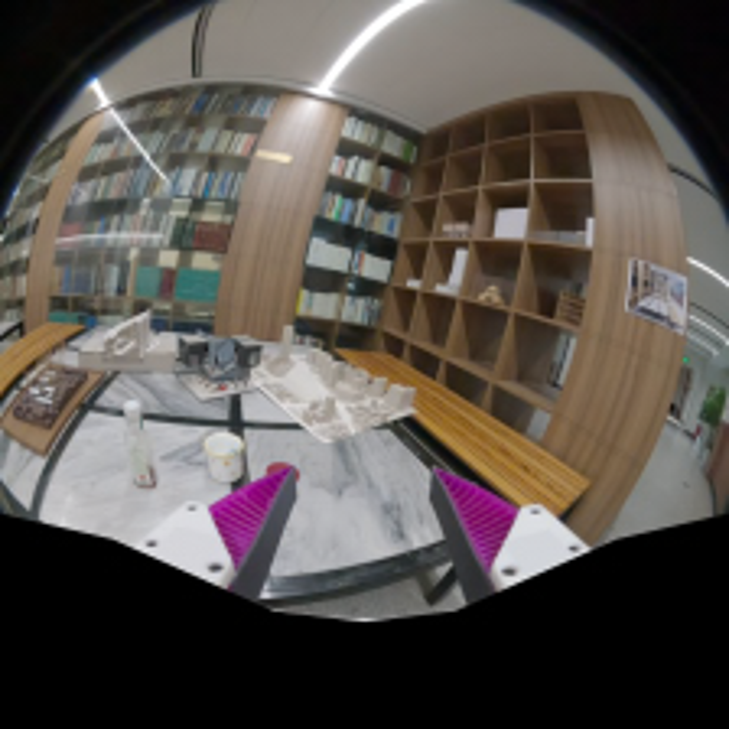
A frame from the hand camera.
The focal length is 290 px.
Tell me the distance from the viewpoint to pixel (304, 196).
90.9 inches
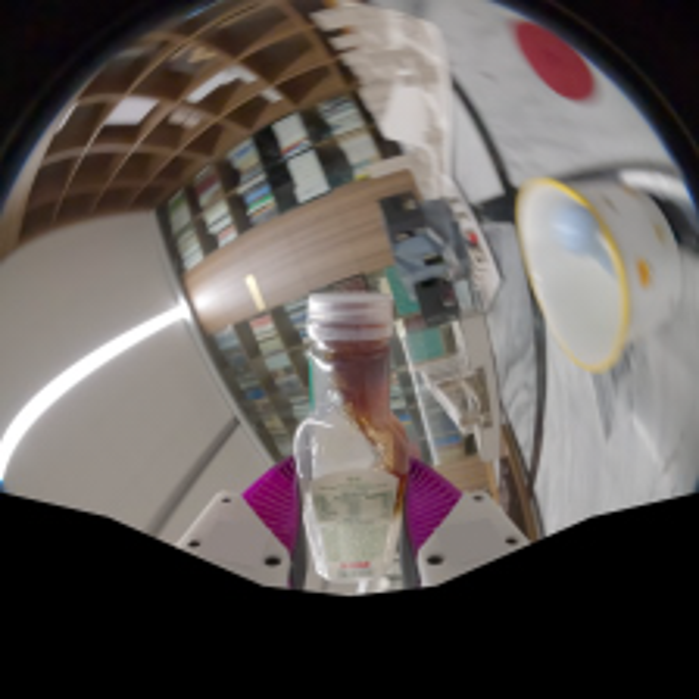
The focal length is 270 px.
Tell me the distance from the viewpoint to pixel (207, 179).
81.8 inches
